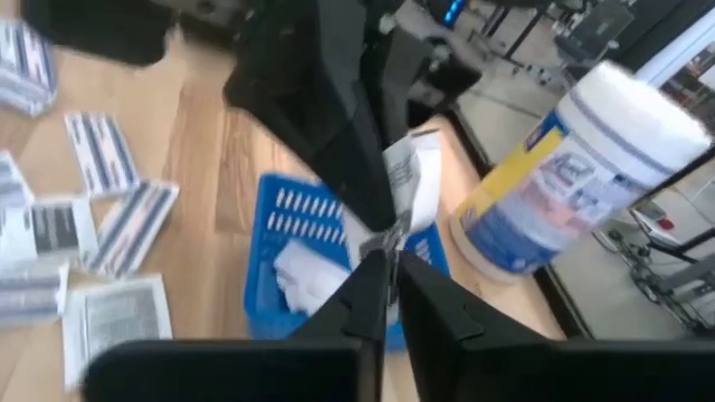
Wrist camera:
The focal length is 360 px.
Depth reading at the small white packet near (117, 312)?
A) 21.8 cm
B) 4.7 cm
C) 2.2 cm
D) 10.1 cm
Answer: A
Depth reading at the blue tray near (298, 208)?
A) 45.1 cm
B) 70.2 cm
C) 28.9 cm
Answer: C
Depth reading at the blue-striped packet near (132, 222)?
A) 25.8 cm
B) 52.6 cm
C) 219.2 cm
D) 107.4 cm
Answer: A
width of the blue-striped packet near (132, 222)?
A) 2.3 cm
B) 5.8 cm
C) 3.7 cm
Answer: C
